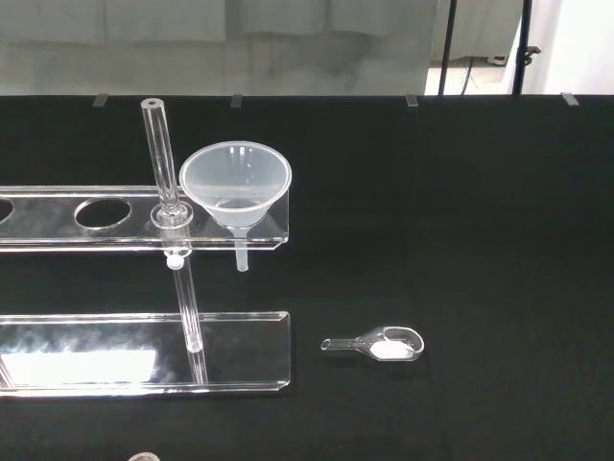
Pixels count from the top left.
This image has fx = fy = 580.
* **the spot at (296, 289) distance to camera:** 0.683 metres
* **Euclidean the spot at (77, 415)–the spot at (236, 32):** 0.904 metres
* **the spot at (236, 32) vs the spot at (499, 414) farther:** the spot at (236, 32)
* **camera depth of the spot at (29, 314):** 0.646 metres
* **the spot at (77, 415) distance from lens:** 0.554 metres
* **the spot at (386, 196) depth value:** 0.826 metres
